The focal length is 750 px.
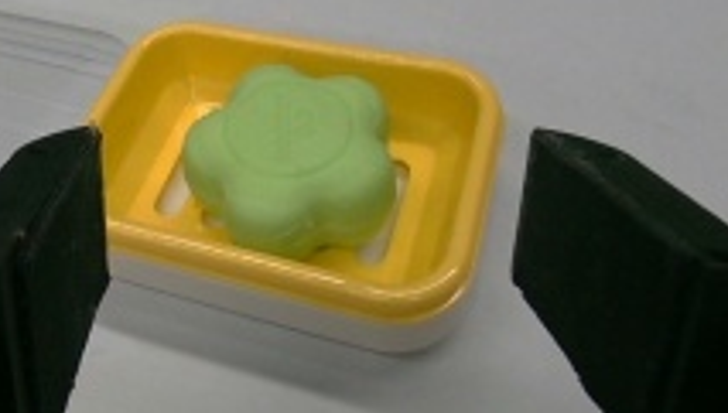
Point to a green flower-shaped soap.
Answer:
[288, 158]

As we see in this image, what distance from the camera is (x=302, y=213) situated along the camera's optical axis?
0.678ft

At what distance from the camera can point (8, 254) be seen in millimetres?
66

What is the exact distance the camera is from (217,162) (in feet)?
0.696

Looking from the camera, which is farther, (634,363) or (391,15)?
(391,15)

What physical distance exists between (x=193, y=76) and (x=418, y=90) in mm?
83

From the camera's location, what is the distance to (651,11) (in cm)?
30.9

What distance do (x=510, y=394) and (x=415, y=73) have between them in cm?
10.2

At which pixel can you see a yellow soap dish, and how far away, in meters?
[302, 295], 0.203 meters

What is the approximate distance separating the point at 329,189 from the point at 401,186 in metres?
0.050

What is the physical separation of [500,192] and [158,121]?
0.398 ft

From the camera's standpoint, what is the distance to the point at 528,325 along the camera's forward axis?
0.233 m

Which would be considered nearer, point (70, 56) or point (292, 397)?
point (292, 397)

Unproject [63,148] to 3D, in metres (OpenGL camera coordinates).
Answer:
(-0.037, 0.007, -0.088)

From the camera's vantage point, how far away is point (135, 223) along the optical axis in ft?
0.687

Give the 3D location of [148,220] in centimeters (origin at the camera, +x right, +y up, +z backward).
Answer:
(-7.2, -0.5, -24.1)

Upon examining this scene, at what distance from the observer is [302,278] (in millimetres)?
201

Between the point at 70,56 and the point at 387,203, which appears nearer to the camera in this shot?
the point at 387,203

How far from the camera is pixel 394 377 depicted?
0.733ft
